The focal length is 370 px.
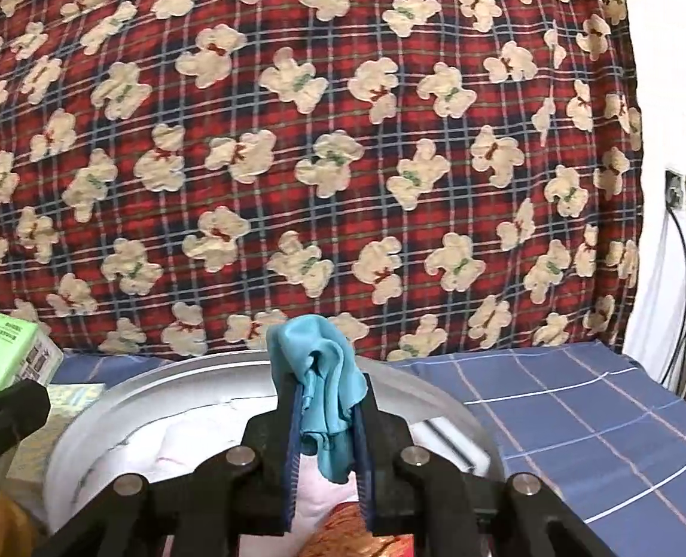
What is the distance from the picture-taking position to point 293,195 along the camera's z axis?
390mm

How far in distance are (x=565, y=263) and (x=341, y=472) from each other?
0.472 meters

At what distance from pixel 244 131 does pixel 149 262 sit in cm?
18.2

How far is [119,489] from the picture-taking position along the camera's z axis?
58mm

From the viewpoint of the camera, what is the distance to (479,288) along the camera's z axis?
44.4 centimetres

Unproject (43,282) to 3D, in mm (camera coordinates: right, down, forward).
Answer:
(-385, 2, 358)

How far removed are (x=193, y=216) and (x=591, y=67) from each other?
1.983 feet

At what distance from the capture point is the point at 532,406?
1.091 feet

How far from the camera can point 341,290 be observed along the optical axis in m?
0.432

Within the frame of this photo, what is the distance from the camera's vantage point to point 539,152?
0.405 metres

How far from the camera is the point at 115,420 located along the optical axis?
0.220 m

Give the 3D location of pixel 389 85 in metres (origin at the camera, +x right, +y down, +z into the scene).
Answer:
(0.055, -0.218, 0.373)

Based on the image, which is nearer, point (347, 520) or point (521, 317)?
point (347, 520)

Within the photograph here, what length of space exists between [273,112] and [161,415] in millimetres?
320

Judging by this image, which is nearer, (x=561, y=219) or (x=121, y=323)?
(x=121, y=323)

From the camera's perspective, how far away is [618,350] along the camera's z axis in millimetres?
472

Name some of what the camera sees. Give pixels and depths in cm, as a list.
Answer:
- blue checked sheet (617, 434): 26.1 cm
- round white basin (444, 404): 23.6 cm
- teal cloth (324, 386): 10.5 cm
